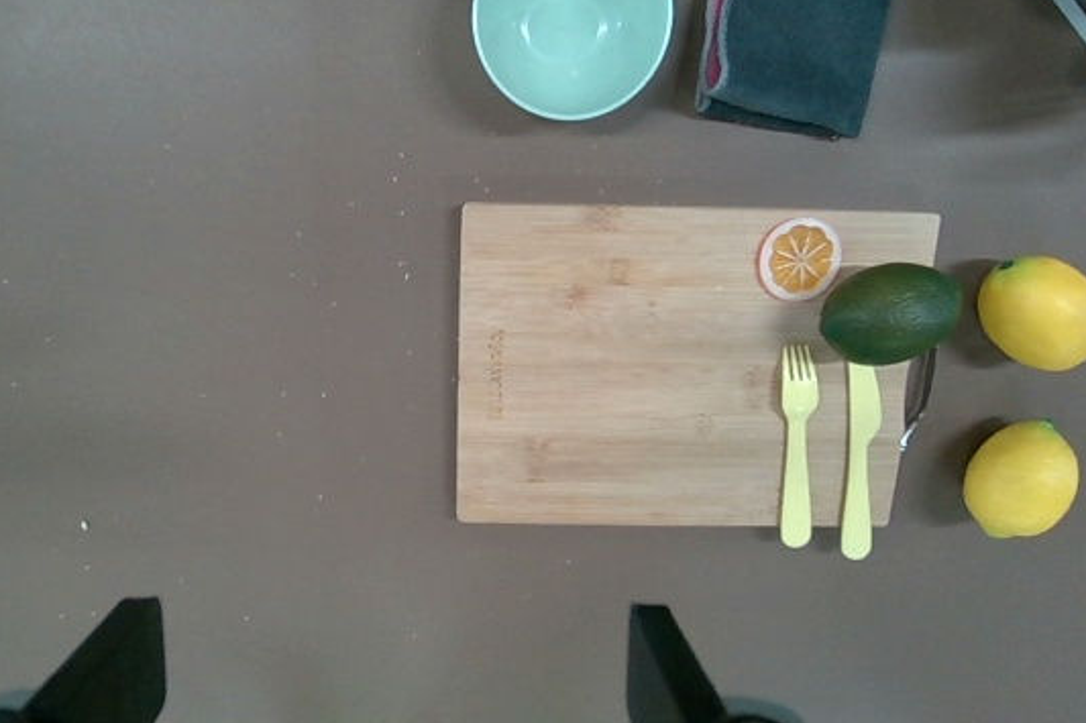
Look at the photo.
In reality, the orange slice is 56 mm wide.
